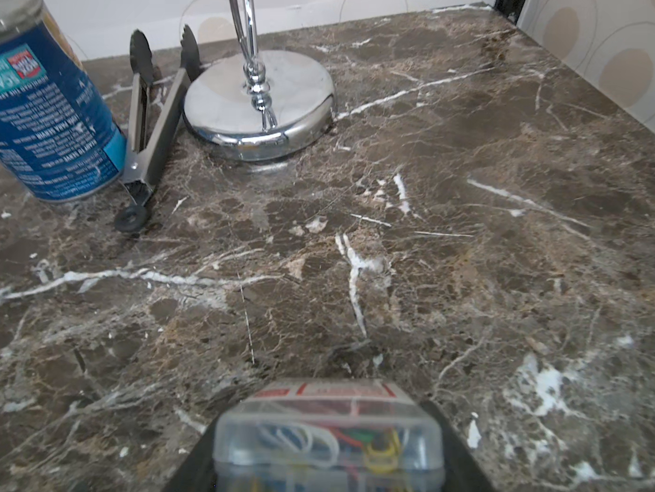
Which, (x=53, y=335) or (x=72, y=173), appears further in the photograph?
(x=72, y=173)

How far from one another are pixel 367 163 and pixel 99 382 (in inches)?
8.93

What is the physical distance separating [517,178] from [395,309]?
14.9 centimetres

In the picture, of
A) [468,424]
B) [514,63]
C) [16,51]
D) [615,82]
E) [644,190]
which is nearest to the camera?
[468,424]

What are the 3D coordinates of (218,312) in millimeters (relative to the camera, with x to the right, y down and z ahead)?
(-67, 38, 195)

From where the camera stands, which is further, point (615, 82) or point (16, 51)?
point (615, 82)

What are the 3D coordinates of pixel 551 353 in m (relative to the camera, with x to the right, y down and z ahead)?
(0.124, 0.055, 0.174)

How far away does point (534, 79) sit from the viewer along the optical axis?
1.068ft

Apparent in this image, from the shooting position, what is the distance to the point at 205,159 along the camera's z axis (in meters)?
0.277

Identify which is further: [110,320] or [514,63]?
[514,63]

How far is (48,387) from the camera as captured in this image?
0.174 meters

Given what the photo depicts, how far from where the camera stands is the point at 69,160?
0.232 m

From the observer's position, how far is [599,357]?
172mm

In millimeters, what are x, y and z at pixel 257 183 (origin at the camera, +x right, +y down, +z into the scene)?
(-57, -48, 257)

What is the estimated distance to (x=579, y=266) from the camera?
0.203 metres

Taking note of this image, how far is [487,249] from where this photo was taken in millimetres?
214

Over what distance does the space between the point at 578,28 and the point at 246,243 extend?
0.489 meters

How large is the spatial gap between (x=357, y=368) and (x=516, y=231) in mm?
144

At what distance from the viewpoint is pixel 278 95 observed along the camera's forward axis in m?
0.288

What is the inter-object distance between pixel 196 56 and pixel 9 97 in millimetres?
198

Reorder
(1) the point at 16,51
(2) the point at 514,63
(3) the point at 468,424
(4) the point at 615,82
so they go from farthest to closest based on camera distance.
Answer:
(4) the point at 615,82 → (2) the point at 514,63 → (1) the point at 16,51 → (3) the point at 468,424

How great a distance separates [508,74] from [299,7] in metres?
0.287

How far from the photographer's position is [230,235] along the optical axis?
22.9 centimetres
